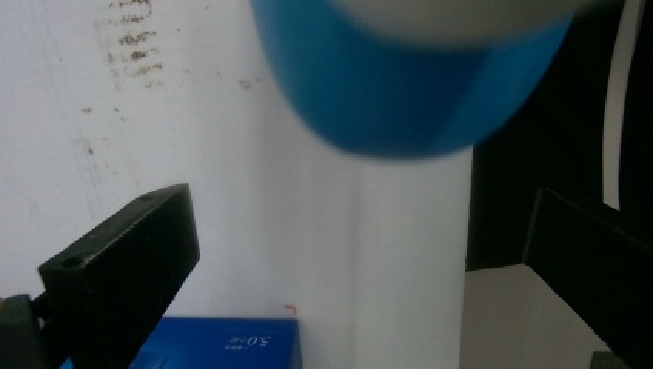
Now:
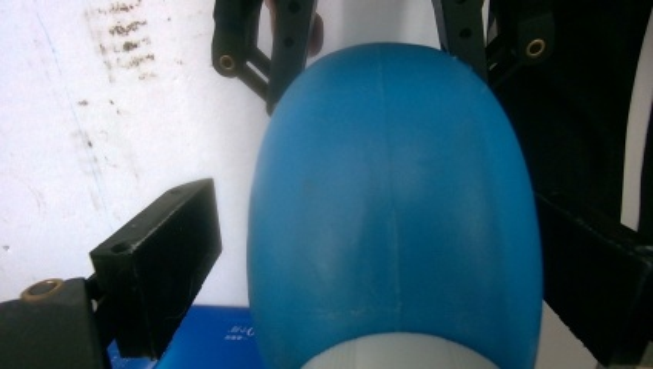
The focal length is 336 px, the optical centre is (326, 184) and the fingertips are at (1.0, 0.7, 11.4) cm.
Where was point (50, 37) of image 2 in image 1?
[57, 46]
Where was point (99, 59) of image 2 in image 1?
[106, 67]
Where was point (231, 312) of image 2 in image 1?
[230, 323]
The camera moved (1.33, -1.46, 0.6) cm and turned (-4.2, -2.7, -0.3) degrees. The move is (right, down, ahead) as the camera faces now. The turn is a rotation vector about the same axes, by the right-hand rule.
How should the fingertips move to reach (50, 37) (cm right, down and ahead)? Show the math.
In image 1: (57, 46)
Lens distortion: small
With the camera's turn undone = (57, 46) rotated by (4.2, 2.7, 0.3) degrees = (75, 21)
Shift in x = 75 - 50 = 25 px
Pixels from centre = 75 - 326 = -251 px
Depth = (focal length * move right - pixels from centre * move ahead) / shift = (336 * 1.33 - (-251) * 0.6) / 25 = (446.88 - (-150.6)) / 25 = 597.48 / 25 = 23.9 cm
Right of the camera ≈ -19.9 cm
Down from the camera ≈ -10.6 cm
From the fingertips = (right, down, depth) - fingertips = (-19.9, -10.6, 23.9) - (1.0, 0.7, 11.4) = (-20.9, -11.3, 12.5) cm
Between the fingers? no
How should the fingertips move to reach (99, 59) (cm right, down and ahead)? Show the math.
In image 1: (106, 67)
Lens distortion: small
With the camera's turn undone = (106, 67) rotated by (4.2, 2.7, 0.3) degrees = (123, 41)
Shift in x = 123 - 99 = 24 px
Pixels from centre = 123 - 326 = -203 px
Depth = (focal length * move right - pixels from centre * move ahead) / shift = (336 * 1.33 - (-203) * 0.6) / 24 = (446.88 - (-121.8)) / 24 = 568.68 / 24 = 23.7 cm
Right of the camera ≈ -16.3 cm
Down from the camera ≈ -9.0 cm
From the fingertips = (right, down, depth) - fingertips = (-16.3, -9.0, 23.7) - (1.0, 0.7, 11.4) = (-17.3, -9.7, 12.3) cm
Between the fingers? no
